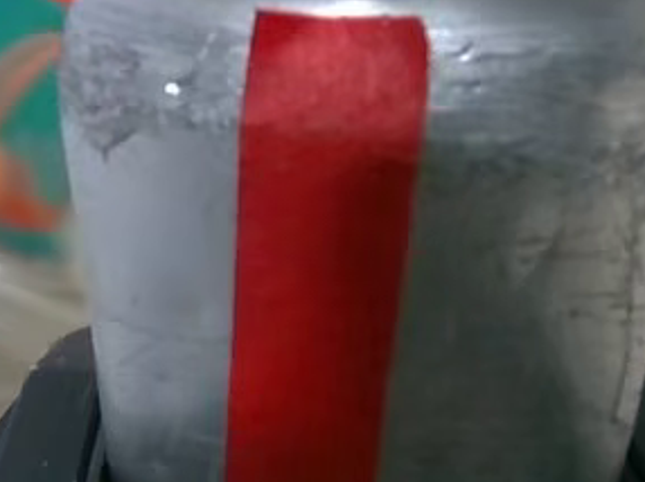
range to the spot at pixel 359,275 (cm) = 5
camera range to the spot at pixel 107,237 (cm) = 6
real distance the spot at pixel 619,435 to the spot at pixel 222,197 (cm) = 3
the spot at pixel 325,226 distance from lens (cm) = 5
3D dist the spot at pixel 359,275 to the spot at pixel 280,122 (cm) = 1
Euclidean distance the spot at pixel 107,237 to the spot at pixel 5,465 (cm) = 2
